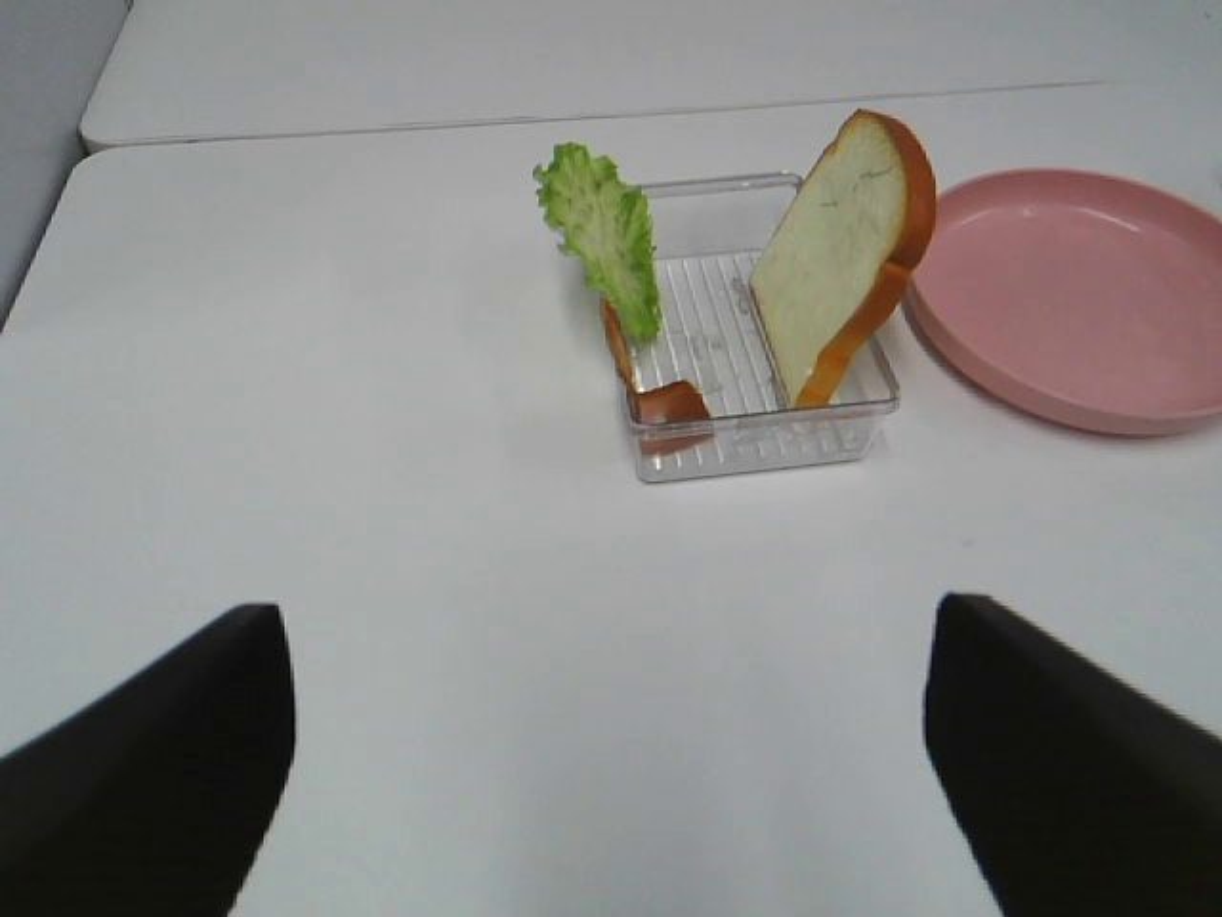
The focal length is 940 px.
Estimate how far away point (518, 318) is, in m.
0.56
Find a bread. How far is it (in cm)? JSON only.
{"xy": [846, 247], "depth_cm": 47.1}
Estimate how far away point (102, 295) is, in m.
0.57
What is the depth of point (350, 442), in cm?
49.5
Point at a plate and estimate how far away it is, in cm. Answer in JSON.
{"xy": [1066, 287], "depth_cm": 57.3}
